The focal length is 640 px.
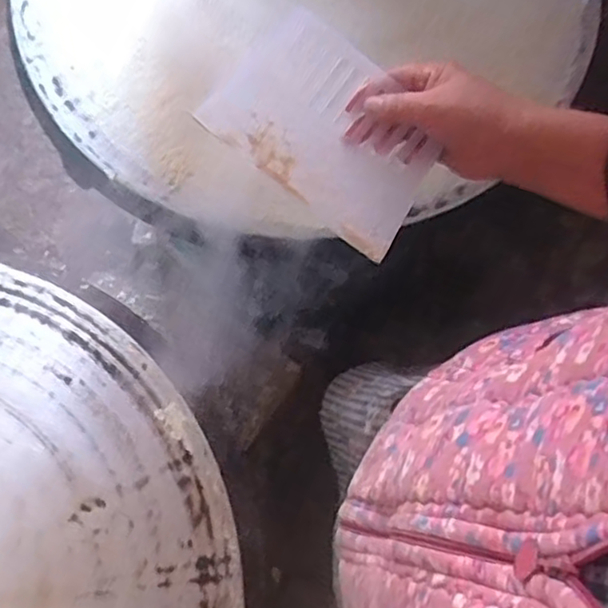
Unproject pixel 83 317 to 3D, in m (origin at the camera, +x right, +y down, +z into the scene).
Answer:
(-0.213, 0.013, 0.603)

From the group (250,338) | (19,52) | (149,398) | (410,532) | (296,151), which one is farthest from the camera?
(250,338)

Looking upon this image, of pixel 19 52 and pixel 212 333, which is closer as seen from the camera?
pixel 19 52

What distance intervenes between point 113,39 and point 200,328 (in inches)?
23.89

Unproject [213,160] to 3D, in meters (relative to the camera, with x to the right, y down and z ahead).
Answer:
(-0.088, -0.140, 0.609)

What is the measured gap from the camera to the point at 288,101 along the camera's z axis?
1.602 ft

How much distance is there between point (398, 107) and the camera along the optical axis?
0.46 meters

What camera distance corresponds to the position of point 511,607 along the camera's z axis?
10.38 inches

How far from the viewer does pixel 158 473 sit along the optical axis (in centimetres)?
57.0

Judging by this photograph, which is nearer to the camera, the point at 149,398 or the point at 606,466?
the point at 606,466

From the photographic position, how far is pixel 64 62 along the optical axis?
2.133ft

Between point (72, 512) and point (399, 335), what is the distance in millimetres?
960

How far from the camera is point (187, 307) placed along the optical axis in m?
1.16

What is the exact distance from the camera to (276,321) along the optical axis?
3.802 feet

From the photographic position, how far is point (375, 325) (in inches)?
55.18

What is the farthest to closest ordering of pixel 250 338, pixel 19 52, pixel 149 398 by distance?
pixel 250 338
pixel 19 52
pixel 149 398

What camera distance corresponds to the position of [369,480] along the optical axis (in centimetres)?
42.5

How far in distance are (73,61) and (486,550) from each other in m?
0.60

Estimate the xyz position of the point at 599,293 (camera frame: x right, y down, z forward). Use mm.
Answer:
(616, -24, 1382)

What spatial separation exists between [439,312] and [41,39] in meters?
0.99

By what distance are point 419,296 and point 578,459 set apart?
3.806ft

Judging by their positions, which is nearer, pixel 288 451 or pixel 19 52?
pixel 19 52

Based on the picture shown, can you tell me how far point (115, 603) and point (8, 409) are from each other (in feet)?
0.63
